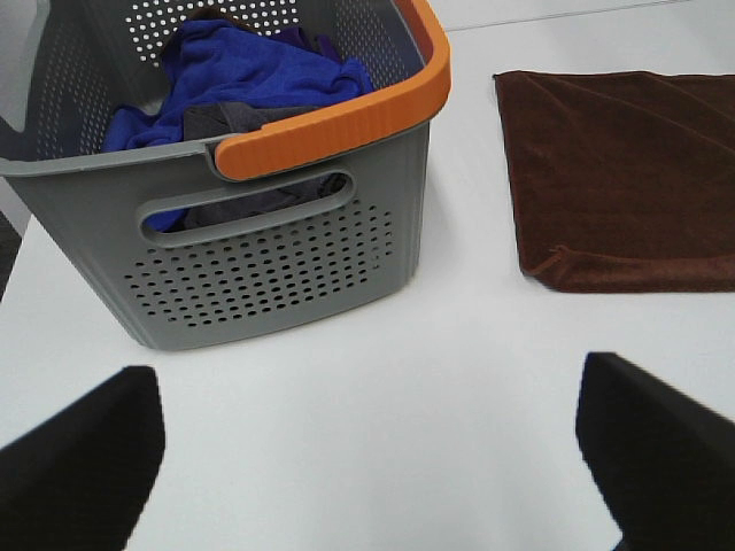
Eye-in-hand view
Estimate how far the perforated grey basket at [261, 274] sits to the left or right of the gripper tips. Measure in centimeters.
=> Maybe 6 cm left.
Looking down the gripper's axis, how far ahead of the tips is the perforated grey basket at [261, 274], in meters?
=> Roughly 0.24 m.
